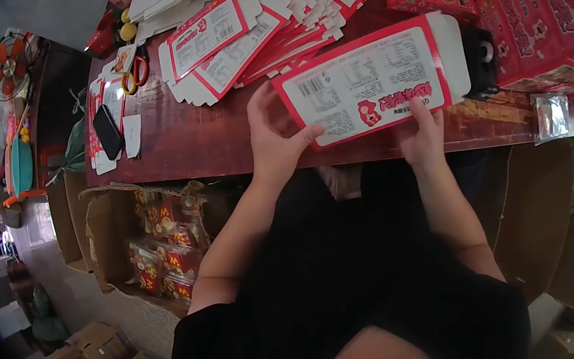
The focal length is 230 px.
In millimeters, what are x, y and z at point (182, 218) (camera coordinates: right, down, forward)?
(-349, 133, 713)

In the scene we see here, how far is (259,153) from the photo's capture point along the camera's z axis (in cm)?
31.0

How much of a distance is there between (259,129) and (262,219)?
0.429ft

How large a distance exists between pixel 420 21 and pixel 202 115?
42.8cm

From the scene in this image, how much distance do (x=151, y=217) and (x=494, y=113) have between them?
3.563ft

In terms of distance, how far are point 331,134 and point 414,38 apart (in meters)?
0.168

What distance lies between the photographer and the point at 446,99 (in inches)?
8.74

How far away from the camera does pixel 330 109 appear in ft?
0.926

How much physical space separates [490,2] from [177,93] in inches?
28.19

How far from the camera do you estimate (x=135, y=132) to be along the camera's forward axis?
0.488 metres

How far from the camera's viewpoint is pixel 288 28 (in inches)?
14.90

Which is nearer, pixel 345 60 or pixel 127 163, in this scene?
pixel 345 60

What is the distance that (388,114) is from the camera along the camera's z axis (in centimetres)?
26.3

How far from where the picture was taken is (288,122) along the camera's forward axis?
33.7cm

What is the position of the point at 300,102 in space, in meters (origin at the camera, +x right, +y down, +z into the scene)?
(0.016, -0.100, 0.289)

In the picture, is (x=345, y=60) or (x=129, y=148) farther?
(x=129, y=148)

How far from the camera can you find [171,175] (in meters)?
0.486

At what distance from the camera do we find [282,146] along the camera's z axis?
0.984 ft

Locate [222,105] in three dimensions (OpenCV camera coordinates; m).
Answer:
(-0.136, -0.148, 0.449)

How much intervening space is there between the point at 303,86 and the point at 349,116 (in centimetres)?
6.9
